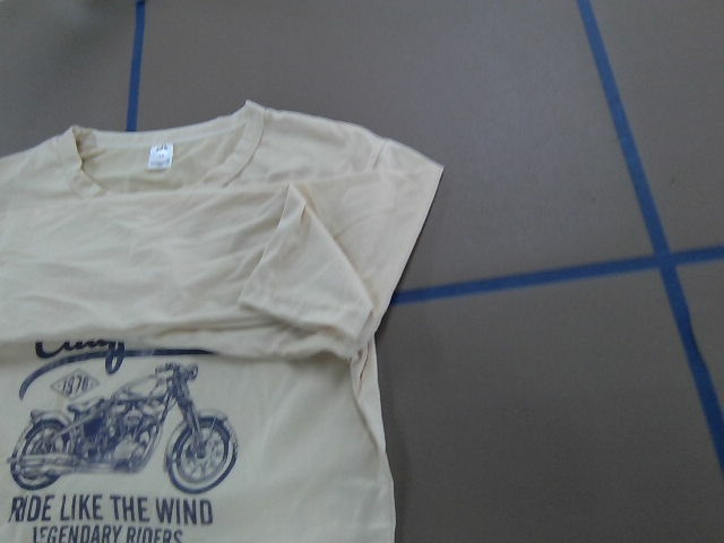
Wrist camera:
How far away does the point at (96,266) sit from the point where this was shot, in mm? Answer in JSON.
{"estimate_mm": 422}

Depth to the point at (57,454), please. Answer in mm. Answer in JSON.
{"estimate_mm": 374}

I'd like the distance from the camera to the point at (395,382). Answer in mm. Answer in JSON.
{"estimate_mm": 348}

quick q: the point at (494,149) under 800 mm from the cam? Answer in JSON.
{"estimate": true}

Which is at less depth: the point at (645,477) or the point at (192,355)? Answer in JSON.
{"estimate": "point at (645,477)"}

